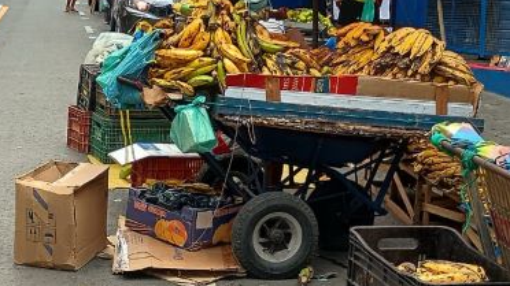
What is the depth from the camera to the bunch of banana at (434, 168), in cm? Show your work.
Edge pixels: (408, 149), (461, 182)
Actual size parallel to the image plane ≈ 41.4 cm
Apparent size = √((461 − 408)² + (182 − 149)²) = 62 px
Focal length ≈ 890 px
Distance = focal length × actual size / apparent size = 890 × 41.4 / 62 = 594.3 cm
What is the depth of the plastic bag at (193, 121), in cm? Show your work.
Edge pixels: (199, 96), (199, 154)
Actual size parallel to the image plane ≈ 31.4 cm
Apparent size = 154 − 96 = 58 px
Distance = focal length × actual size / apparent size = 890 × 31.4 / 58 = 481.8 cm
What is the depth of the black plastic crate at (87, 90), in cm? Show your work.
Edge pixels: (91, 64), (87, 111)
Actual size parallel to the image plane ≈ 41.1 cm
Apparent size = √((91 − 87)² + (111 − 64)²) = 47 px
Distance = focal length × actual size / apparent size = 890 × 41.1 / 47 = 778.3 cm
